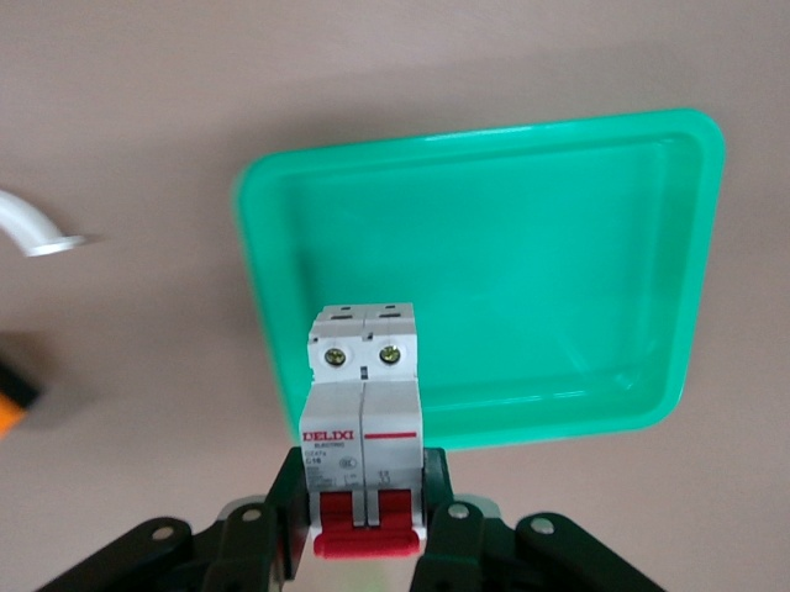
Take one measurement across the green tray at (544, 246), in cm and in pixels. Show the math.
True span ≈ 33.8 cm
Edges: (261, 311), (705, 264)
Span in pixels = √((705 − 261)² + (311 − 264)²) = 446 px
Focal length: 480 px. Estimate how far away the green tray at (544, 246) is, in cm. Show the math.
Depth = focal length × true span / span in pixels = 480 × 33.8 / 446 = 36.4 cm
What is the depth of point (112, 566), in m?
0.096
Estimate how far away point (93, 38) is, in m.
0.306
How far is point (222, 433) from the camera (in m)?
0.442
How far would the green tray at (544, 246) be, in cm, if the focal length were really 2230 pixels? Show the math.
Depth = focal length × true span / span in pixels = 2230 × 33.8 / 446 = 169.0 cm
